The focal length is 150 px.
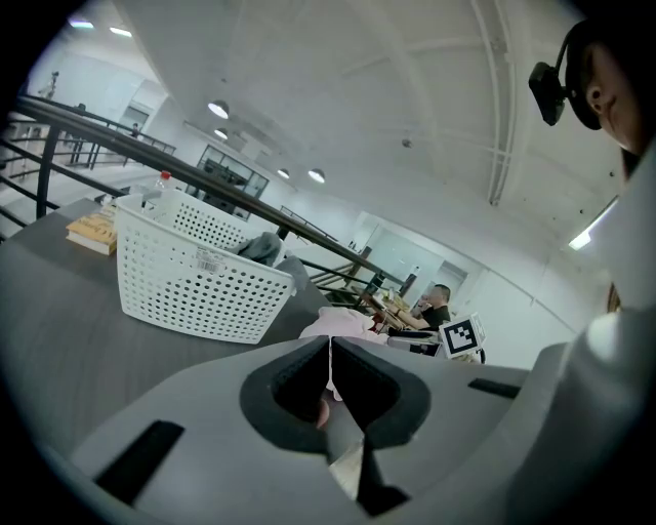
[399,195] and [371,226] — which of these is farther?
[371,226]

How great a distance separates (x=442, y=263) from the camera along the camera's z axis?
406.5cm

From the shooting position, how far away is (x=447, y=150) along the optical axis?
2.084m

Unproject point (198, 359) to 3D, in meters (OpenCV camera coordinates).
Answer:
(-0.243, 0.181, 0.206)

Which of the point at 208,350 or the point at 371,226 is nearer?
the point at 208,350

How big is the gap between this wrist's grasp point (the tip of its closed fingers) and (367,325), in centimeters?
34.2

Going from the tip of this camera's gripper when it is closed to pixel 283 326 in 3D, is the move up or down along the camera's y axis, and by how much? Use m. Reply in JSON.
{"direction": "down", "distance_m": 0.146}

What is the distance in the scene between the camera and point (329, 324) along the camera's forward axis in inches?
15.60

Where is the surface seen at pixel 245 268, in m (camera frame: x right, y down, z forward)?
(-0.135, 0.010, 0.229)

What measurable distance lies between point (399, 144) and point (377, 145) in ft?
1.741

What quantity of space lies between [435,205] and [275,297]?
13.492ft

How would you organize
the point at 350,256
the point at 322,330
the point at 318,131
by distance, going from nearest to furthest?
the point at 322,330 < the point at 350,256 < the point at 318,131

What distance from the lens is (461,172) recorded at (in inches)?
89.98

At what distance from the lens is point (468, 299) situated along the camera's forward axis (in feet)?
10.664

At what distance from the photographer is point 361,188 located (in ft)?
14.079

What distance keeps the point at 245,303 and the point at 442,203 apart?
13.826ft

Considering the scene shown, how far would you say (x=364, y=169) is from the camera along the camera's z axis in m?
3.875

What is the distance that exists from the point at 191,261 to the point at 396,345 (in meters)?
0.420

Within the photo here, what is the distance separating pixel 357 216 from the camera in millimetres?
4838

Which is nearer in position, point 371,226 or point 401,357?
point 401,357

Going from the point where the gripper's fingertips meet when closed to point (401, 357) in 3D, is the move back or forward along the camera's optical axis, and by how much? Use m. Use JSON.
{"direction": "back", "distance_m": 0.037}

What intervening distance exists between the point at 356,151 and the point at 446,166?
2.176 m

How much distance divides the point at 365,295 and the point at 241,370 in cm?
152.9

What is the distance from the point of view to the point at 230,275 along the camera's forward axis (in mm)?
223

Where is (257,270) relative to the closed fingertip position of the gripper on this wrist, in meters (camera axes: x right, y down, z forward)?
(-0.126, -0.039, 0.131)

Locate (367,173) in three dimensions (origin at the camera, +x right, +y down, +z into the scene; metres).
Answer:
(1.037, -2.443, 3.911)

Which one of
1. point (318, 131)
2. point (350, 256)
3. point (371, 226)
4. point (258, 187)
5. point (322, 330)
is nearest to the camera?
point (322, 330)
